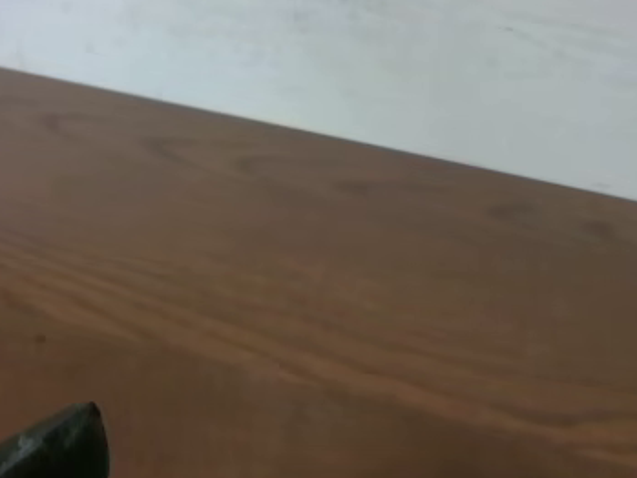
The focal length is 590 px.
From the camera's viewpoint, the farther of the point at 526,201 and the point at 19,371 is the point at 526,201.
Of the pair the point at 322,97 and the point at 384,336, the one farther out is the point at 322,97.
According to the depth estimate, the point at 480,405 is 32.2 cm from the camera.
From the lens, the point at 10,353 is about 33.8 cm away.
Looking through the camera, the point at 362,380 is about 33.4 cm away.
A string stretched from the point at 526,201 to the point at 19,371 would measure 41.9 cm.
